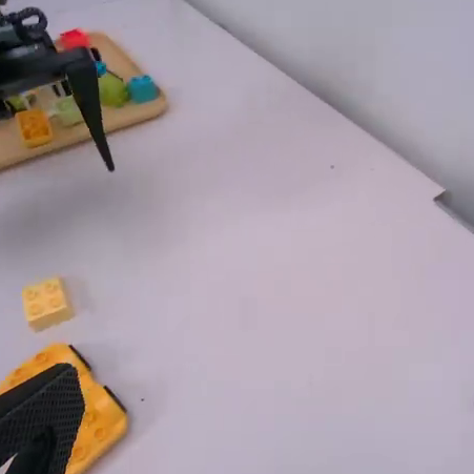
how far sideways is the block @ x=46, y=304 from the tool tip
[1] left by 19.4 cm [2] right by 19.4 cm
1
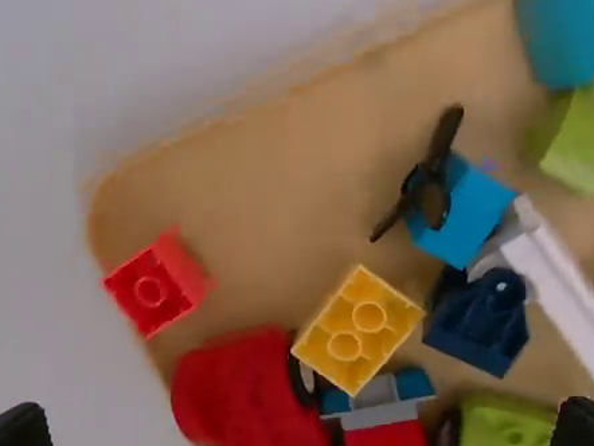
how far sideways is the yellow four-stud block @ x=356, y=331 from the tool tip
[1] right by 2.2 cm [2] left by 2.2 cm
1
